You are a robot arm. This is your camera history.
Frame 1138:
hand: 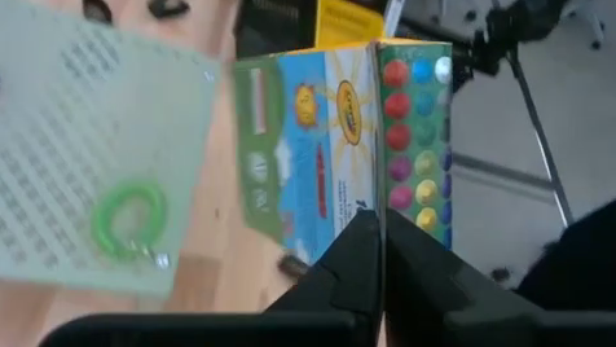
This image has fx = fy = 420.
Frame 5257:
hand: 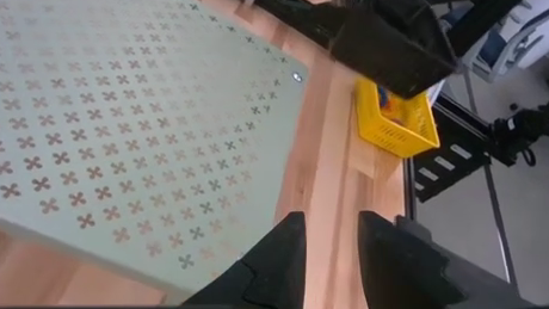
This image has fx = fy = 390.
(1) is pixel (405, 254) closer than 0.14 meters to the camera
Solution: yes
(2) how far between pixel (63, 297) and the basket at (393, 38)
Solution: 0.31 meters
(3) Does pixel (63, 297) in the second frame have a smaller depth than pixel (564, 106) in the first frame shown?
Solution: yes
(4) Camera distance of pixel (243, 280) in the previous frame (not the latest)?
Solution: 0.44 meters
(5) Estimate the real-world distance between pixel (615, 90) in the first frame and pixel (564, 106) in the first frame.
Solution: 0.78 meters
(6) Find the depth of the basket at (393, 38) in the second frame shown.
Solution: 0.31 meters
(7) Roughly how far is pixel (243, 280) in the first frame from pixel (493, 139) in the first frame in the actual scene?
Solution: 1.97 meters
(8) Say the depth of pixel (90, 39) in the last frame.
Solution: 0.24 meters
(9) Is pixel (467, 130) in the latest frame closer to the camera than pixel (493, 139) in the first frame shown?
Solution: yes
